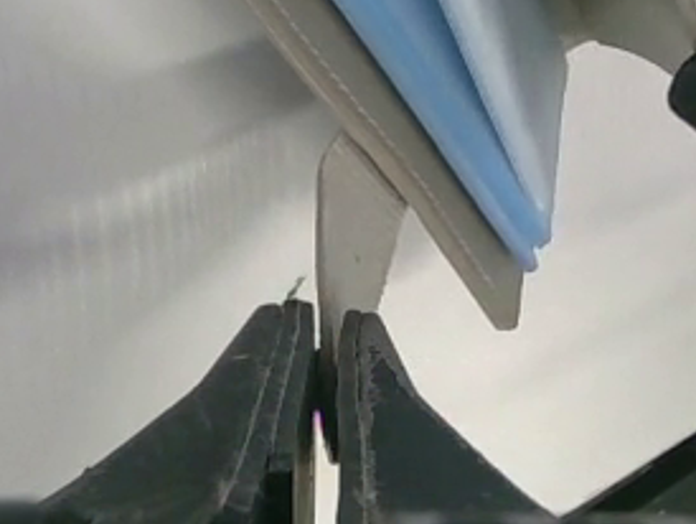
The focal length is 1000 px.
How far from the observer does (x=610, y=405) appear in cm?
33.1

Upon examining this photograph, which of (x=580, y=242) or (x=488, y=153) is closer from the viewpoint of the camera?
(x=488, y=153)

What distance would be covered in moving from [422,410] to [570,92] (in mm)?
184

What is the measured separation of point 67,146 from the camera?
18.8cm

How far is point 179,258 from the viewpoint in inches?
8.33

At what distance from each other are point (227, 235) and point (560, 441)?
15.1cm

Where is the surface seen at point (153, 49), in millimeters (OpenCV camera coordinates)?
(-38, -41, 192)

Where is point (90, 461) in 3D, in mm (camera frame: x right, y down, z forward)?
(-55, 43, 216)

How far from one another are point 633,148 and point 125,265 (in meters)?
0.161

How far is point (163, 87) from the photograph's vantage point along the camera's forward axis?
0.196m

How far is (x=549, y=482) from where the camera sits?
323mm

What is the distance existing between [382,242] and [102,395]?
0.073 meters

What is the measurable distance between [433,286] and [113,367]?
8.7 cm

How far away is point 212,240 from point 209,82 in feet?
0.113

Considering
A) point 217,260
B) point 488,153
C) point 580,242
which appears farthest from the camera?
point 580,242

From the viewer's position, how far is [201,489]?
0.081m

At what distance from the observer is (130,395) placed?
8.51 inches

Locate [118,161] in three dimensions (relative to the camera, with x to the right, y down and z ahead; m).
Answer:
(-0.045, -0.020, 0.196)

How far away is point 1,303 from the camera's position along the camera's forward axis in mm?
191

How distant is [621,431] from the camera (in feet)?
1.113

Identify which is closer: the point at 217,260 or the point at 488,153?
the point at 488,153

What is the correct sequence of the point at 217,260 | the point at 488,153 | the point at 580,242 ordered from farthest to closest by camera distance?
the point at 580,242
the point at 217,260
the point at 488,153
